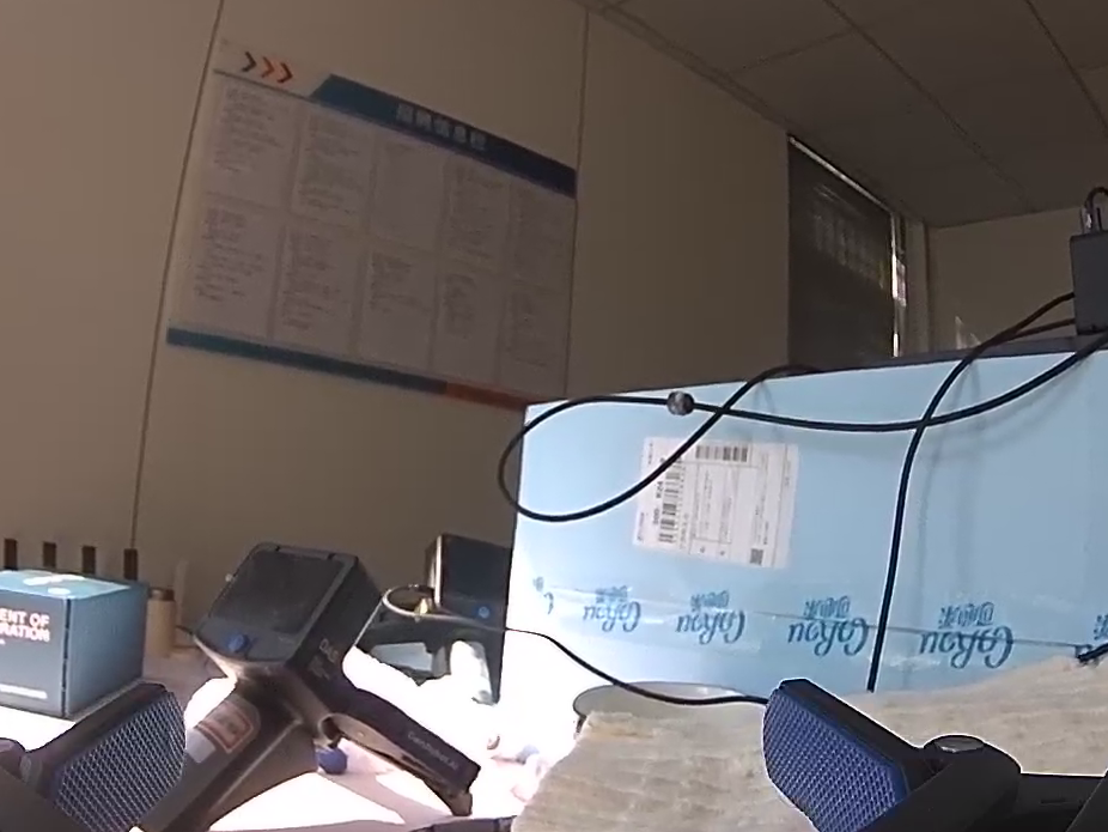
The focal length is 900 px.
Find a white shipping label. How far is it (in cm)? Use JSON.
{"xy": [714, 503], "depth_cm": 54.5}
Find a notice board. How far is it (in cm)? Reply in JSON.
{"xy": [378, 234], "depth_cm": 222.1}
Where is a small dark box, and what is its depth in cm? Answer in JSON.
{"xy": [44, 642], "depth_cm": 61.0}
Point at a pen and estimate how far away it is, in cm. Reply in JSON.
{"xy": [463, 830], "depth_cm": 46.9}
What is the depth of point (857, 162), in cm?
355.8
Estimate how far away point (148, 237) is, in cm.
184.7
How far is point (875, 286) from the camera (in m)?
3.786
